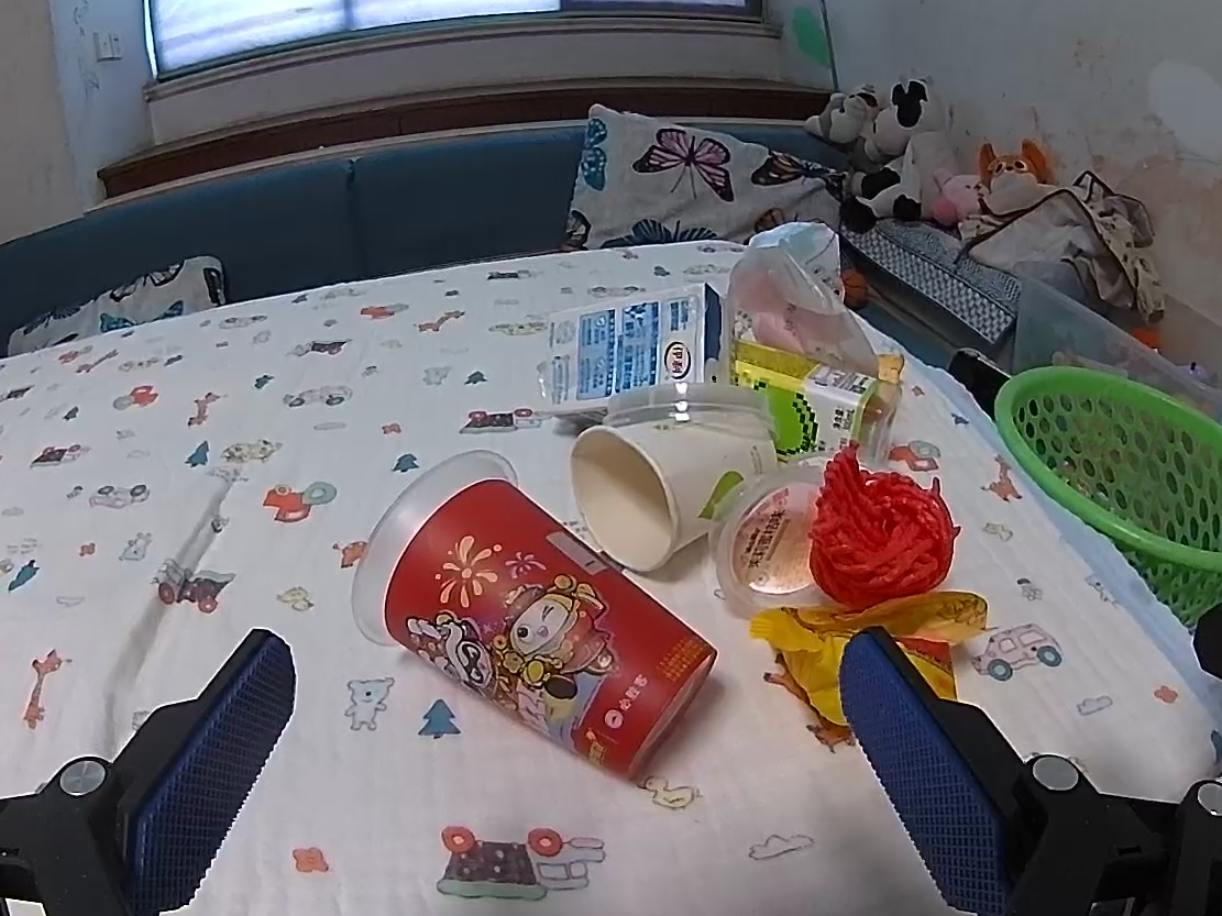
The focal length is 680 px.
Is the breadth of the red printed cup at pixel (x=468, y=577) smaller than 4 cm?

no

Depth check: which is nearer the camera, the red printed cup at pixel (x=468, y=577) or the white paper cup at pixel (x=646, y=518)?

the red printed cup

